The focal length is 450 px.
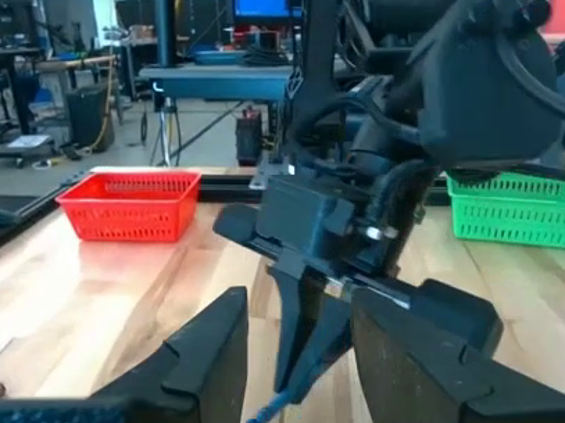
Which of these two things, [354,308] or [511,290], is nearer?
[354,308]

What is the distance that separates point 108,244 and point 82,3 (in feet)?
16.429

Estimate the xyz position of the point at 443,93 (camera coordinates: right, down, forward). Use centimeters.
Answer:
(6.7, -4.9, 19.4)

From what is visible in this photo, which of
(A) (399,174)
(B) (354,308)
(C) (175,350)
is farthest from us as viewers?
(A) (399,174)

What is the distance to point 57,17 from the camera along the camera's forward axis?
454.1 centimetres

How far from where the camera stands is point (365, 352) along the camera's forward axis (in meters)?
0.093

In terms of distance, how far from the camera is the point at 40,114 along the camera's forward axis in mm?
4366

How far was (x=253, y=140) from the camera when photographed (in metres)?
3.508

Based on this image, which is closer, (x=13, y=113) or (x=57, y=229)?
(x=57, y=229)

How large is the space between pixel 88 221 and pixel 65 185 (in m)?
0.187

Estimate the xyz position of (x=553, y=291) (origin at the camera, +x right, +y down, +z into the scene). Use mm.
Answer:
(248, 74, 421)

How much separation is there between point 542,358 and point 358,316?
1.007ft

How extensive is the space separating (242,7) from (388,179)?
2.559 ft

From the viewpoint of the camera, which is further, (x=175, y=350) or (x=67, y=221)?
(x=67, y=221)

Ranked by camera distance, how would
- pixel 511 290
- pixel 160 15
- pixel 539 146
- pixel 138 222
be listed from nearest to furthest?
1. pixel 539 146
2. pixel 511 290
3. pixel 138 222
4. pixel 160 15

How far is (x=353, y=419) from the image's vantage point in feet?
0.928

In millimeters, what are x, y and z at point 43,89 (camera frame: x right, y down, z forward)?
(-2403, -1227, 4427)

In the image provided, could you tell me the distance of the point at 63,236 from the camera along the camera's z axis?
1.777 feet

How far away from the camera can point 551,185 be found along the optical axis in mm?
563

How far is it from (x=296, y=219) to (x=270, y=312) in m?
0.190

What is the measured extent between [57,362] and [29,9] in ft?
13.687

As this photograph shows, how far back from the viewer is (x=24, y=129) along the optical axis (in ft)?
12.678

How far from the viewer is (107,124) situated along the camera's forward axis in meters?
3.930
